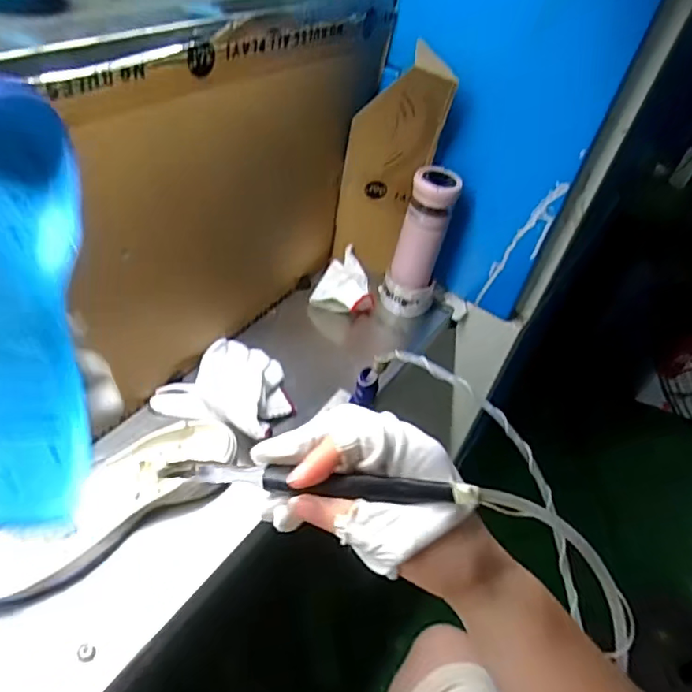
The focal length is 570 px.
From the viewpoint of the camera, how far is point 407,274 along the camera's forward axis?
89.3cm

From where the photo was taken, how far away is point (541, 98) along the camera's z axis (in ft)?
2.516

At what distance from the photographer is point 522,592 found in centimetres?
30.6

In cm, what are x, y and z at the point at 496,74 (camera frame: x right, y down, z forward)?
(21.1, -38.2, 79.8)

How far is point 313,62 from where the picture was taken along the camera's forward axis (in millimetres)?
678

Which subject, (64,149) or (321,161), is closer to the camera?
(64,149)

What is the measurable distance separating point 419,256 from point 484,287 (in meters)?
0.145

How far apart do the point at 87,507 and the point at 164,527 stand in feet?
0.263

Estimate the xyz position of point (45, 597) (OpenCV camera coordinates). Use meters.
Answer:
(-0.285, 0.239, 0.537)

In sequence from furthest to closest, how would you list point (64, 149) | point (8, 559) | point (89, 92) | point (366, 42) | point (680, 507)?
point (680, 507) > point (366, 42) > point (8, 559) > point (89, 92) > point (64, 149)

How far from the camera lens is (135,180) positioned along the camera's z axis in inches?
21.11

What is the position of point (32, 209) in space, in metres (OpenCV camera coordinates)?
(-0.172, -0.075, 0.312)

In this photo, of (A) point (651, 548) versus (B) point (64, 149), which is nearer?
(B) point (64, 149)

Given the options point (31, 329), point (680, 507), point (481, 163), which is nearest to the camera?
point (31, 329)

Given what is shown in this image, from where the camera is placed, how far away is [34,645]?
0.511 metres

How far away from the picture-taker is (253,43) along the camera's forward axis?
0.582m

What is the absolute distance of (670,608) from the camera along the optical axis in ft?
5.731

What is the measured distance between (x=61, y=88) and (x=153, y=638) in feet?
1.614

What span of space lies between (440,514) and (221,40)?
49.2 centimetres

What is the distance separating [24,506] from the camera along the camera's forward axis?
9.99 inches

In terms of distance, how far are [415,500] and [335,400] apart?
48.9 cm

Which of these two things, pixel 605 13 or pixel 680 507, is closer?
pixel 605 13

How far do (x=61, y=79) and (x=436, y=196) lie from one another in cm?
50.5
